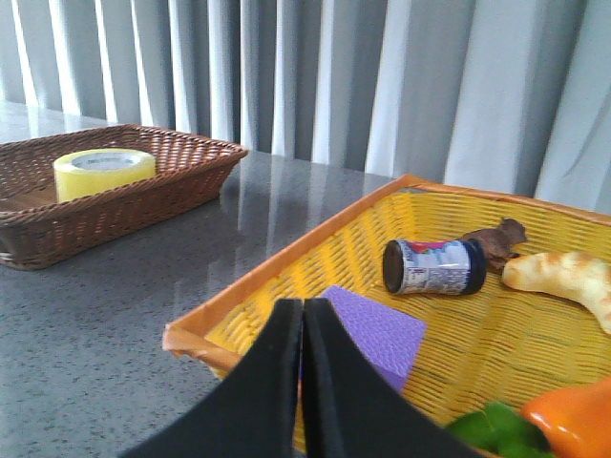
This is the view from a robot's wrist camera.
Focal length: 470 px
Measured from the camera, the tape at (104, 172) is 54 centimetres away.
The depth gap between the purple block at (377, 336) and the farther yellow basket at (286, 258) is 7 centimetres.
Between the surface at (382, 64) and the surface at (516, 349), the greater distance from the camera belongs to the surface at (382, 64).
